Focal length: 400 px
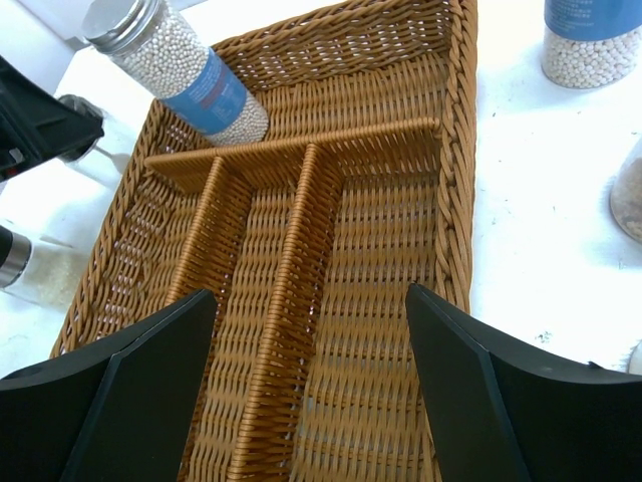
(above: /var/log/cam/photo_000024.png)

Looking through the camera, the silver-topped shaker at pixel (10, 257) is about 0.332m away.
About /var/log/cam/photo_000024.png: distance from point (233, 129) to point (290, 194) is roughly 0.078m
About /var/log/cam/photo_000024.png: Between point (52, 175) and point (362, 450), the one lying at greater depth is point (52, 175).
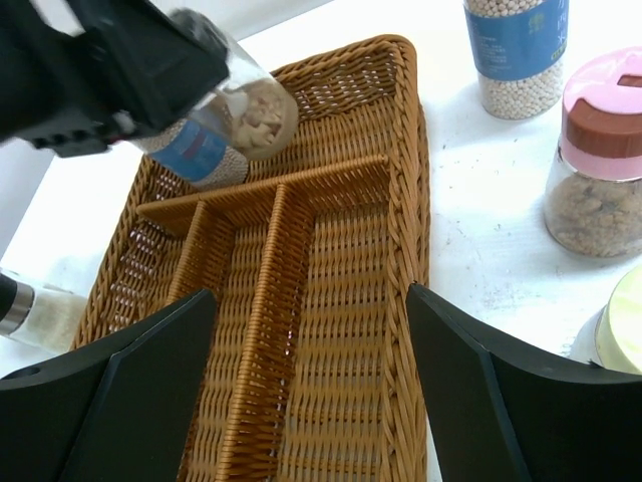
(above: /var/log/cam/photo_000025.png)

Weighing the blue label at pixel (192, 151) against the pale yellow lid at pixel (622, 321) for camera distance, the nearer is the pale yellow lid.
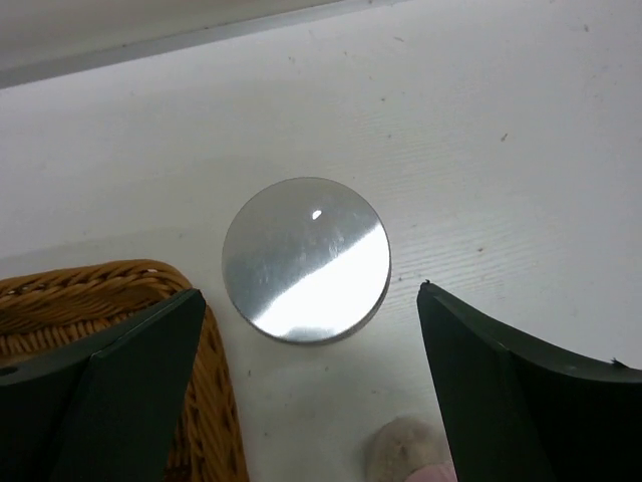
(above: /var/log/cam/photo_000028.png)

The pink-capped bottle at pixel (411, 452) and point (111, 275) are 0.212m apart.
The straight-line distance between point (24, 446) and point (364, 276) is 0.093m.
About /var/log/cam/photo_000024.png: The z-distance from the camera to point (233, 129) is 0.342m.
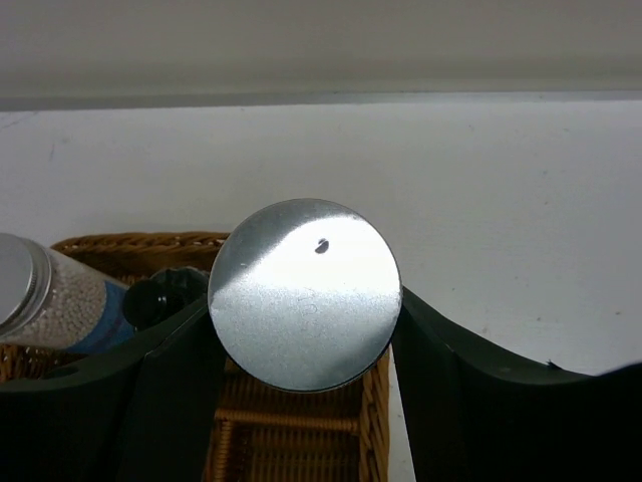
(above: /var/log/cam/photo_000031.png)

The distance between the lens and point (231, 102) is 0.456m.
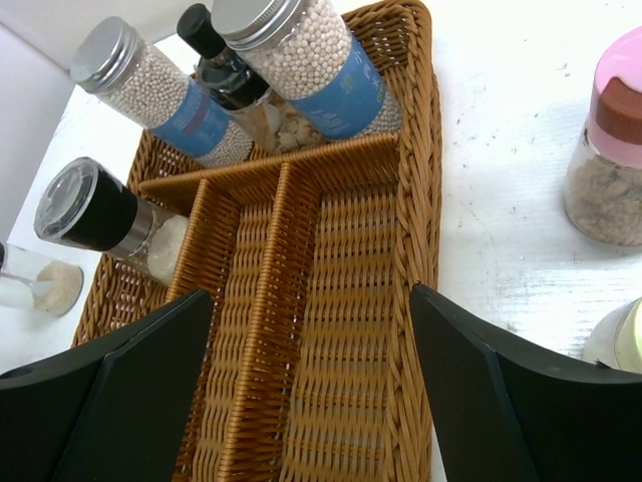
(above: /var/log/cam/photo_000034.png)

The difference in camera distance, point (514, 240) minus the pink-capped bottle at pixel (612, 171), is 0.076m.
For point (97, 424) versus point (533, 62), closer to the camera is point (97, 424).
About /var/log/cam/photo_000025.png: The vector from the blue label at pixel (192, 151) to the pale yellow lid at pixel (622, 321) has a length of 0.326m.
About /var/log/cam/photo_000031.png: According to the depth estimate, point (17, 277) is 0.207m from the camera.
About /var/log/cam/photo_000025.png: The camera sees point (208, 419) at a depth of 0.300m.
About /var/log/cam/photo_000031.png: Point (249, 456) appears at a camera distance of 0.293m.
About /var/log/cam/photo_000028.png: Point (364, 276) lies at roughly 0.129m from the camera.
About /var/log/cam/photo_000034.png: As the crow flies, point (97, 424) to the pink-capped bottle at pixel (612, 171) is 0.208m.
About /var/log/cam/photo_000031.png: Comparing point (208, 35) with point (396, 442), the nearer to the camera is point (396, 442).
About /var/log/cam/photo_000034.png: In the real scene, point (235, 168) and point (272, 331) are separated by 0.134m, point to point.
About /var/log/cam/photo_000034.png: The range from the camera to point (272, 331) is 0.259m.
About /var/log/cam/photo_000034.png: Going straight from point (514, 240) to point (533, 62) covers 0.141m.
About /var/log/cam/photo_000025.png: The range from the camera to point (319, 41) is 0.468m.
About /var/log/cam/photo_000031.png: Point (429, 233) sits 0.359m from the camera.
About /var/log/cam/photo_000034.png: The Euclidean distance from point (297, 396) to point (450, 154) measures 0.206m.
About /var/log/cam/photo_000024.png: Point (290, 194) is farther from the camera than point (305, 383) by 0.077m.
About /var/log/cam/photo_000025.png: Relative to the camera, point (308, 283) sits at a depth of 0.313m.
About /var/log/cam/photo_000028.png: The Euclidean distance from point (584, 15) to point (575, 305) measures 0.240m.
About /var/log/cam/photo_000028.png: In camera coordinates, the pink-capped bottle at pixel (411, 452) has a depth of 0.248m.
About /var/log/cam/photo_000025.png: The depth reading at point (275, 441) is 0.261m.
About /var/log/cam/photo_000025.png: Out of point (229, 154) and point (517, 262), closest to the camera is point (517, 262).
